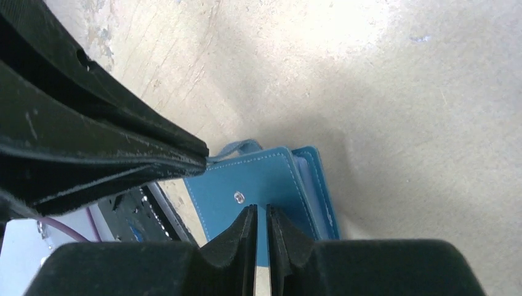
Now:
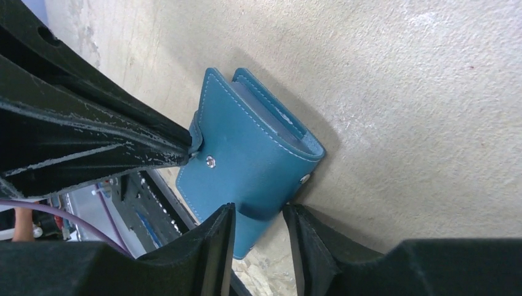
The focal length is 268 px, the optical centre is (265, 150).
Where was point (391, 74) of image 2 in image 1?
[449, 203]
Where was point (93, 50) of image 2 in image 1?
[105, 54]
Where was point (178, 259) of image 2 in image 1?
on the gripper
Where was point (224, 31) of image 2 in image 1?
[282, 102]
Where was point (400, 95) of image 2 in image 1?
[453, 222]
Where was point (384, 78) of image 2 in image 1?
[442, 203]
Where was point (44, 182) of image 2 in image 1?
moved
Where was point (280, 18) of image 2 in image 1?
[348, 116]
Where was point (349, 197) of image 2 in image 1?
hidden
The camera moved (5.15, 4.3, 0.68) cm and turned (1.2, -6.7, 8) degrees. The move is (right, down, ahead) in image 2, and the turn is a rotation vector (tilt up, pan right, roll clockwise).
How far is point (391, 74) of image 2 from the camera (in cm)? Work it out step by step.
Match in image 1: (449, 203)
Lens distortion: small
Without the rotation = (449, 203) rotated by (-1.2, 6.7, -8) degrees = (507, 183)
Shift in x = 507 − 391 = 116 px
Pixels from centre = 507 − 265 = 242 px
Depth = (focal length × move right − pixels from centre × move ahead) / shift = (268 × 5.15 − 242 × 0.68) / 116 = (1380.2 − 164.56) / 116 = 1215.64 / 116 = 10.5 cm
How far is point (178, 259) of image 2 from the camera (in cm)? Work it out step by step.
Match in image 1: it moves with the camera, so can't triangulate
Depth by eye ≈ 6.7 cm
